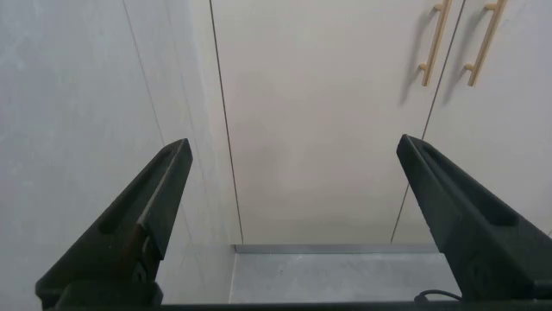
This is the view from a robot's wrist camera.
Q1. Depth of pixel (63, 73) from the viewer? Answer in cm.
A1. roughly 18.5 cm

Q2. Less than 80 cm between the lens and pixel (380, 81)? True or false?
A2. true

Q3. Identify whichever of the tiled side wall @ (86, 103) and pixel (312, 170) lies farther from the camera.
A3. pixel (312, 170)

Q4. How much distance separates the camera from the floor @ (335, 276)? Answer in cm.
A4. roughly 78.6 cm

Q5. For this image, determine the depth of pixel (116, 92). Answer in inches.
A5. roughly 9.5 in

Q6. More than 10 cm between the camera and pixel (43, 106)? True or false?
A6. true

